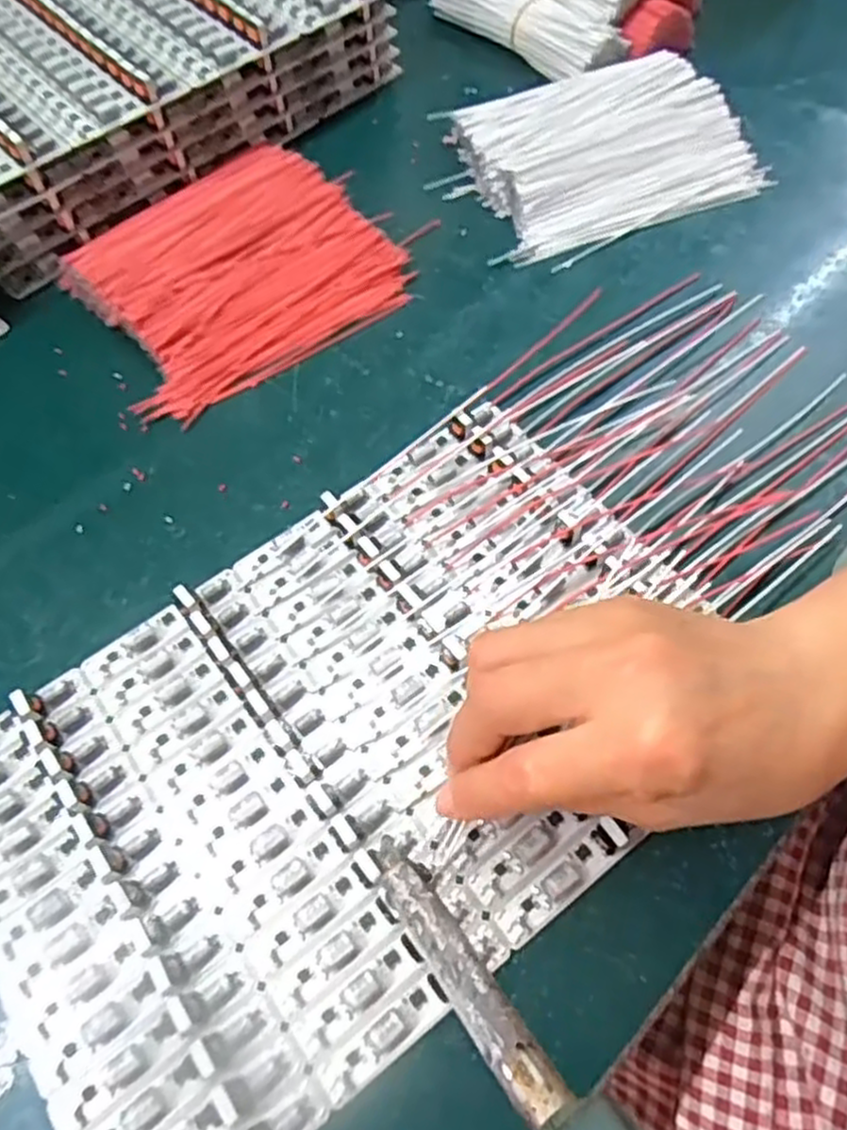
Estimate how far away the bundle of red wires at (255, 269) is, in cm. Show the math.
Edges: (132, 408), (407, 252)
True span: about 17.1 cm
Span in pixels = sqrt((407 - 132)^2 + (408 - 252)^2) = 316 px
Focal length: about 760 px
Depth = focal length * true span / span in pixels = 760 * 17.1 / 316 = 41.1 cm
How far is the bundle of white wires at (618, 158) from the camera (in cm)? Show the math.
Edges: (445, 197), (734, 114)
True span: about 17.5 cm
Span in pixels = sqrt((734 - 445)^2 + (197 - 114)^2) = 301 px
Depth = focal length * true span / span in pixels = 760 * 17.5 / 301 = 44.2 cm
